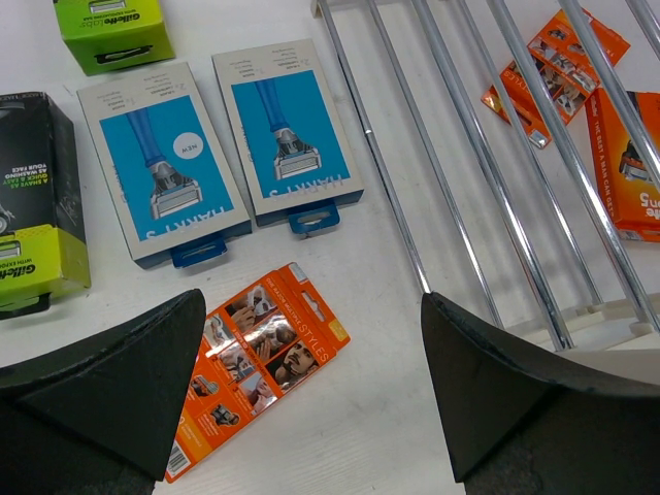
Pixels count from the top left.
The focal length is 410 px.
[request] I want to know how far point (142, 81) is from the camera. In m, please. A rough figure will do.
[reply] about 0.41 metres
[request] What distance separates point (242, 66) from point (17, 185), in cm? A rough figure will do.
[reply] about 24 centimetres
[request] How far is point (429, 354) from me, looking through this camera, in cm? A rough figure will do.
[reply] about 14 centimetres
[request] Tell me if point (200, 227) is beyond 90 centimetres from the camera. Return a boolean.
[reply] false
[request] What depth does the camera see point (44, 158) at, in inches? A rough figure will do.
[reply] about 14 inches
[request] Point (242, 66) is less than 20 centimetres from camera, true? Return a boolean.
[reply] false
